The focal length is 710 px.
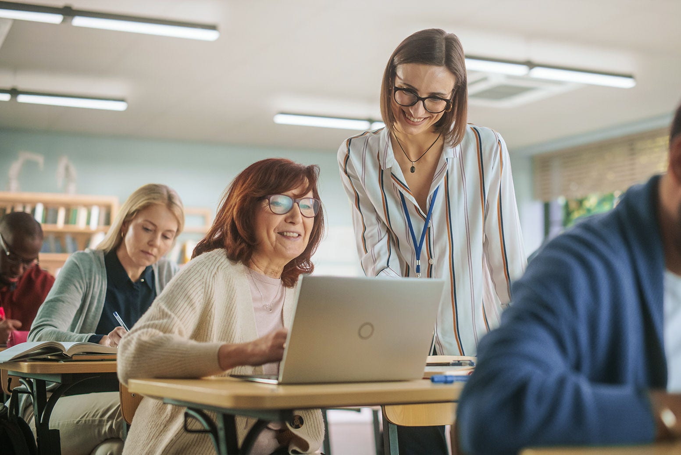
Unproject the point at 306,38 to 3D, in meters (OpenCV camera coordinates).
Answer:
(-0.25, -1.39, 5.20)

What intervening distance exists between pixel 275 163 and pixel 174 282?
45 cm

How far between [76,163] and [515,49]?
213 inches

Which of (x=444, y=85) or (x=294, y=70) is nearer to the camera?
(x=444, y=85)

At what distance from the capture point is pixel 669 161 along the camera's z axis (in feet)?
2.74

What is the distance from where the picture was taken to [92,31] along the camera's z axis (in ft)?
16.9

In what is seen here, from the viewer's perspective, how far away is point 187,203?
8.84 meters

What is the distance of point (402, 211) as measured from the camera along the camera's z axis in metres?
2.11

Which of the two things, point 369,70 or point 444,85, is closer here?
point 444,85

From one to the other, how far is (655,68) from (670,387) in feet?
18.3

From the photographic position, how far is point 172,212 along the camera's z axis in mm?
3080

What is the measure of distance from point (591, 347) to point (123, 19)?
439cm

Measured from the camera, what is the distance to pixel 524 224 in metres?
9.34

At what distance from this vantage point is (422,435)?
1.88 m

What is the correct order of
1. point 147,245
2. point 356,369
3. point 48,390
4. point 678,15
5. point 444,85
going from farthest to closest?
point 678,15, point 147,245, point 48,390, point 444,85, point 356,369

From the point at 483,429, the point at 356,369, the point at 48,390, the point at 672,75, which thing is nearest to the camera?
the point at 483,429

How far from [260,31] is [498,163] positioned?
3396 millimetres

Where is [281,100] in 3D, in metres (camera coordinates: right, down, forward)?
(-0.58, -1.24, 6.91)

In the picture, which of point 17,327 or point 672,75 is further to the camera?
point 672,75

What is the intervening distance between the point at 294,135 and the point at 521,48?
370 cm

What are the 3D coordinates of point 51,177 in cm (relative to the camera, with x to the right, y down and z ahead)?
(-337, -58, 825)

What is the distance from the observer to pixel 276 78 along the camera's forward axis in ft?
20.3

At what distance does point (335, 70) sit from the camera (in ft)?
19.6
